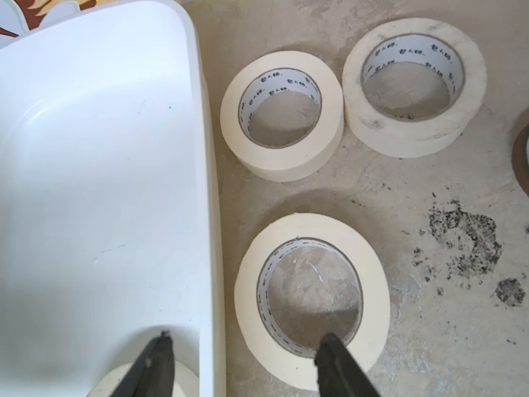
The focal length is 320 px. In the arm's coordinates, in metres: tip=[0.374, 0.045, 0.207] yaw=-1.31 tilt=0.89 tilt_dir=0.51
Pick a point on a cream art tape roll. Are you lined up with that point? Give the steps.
Cream art tape roll: at (279, 72)
Spot straight below the gripper: (310, 329)
Gap right in the picture ≈ -0.010 m
Gap up in the picture ≈ 0.219 m
Picture right, in the arm's axes = (cos(yaw), sin(yaw)) = (cos(-1.31), sin(-1.31)) = (0.258, -0.966)
Picture up, in the arm's axes = (-sin(yaw), cos(yaw)) = (0.966, 0.258)
Move = gap right · picture right + gap up · picture up = -0.010 · (0.258, -0.966) + 0.219 · (0.966, 0.258) = (0.209, 0.066) m
Target = tip + move = (0.374, 0.045) + (0.209, 0.066) = (0.583, 0.111) m
Length of the move = √(0.209² + 0.066²) = 0.219 m
Lined up (within 0.02 m)? 0.219 ≥ 0.02, so no
